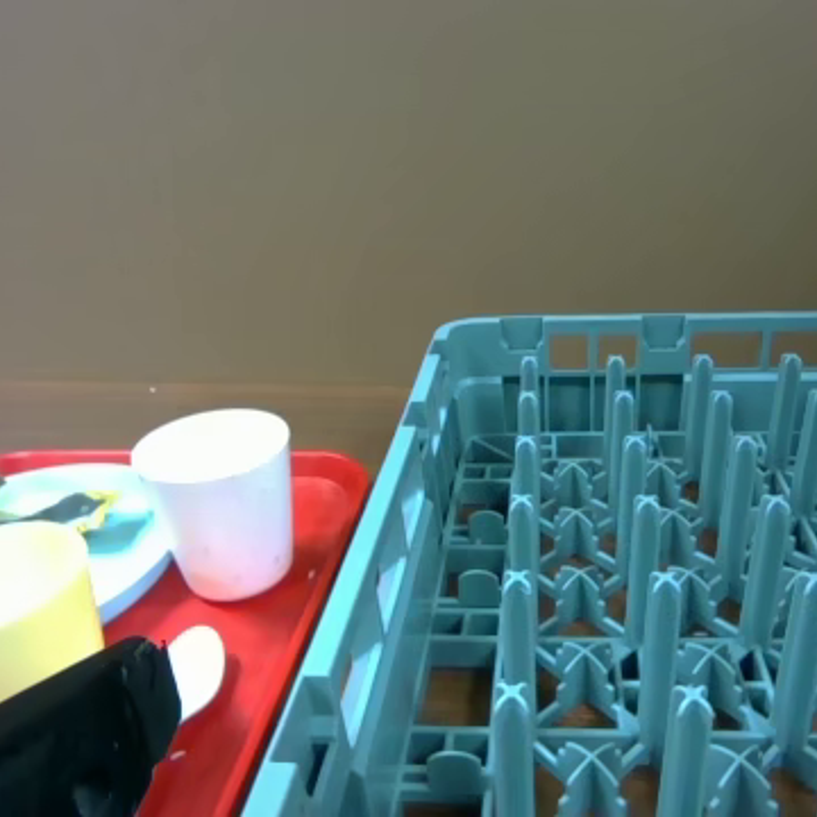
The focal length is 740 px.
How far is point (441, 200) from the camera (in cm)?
59.2
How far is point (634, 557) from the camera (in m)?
0.342
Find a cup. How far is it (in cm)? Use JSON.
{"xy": [212, 461], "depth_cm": 37.1}
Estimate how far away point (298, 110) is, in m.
0.574
